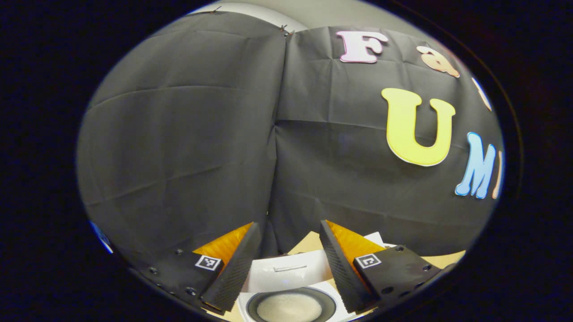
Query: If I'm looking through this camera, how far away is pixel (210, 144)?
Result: Roughly 53.1 cm from the viewpoint.
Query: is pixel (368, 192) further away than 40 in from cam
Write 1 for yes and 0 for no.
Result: 0
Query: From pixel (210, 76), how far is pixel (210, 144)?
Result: Approximately 34.1 cm.
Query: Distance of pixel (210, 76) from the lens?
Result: I'd estimate 42.9 cm.
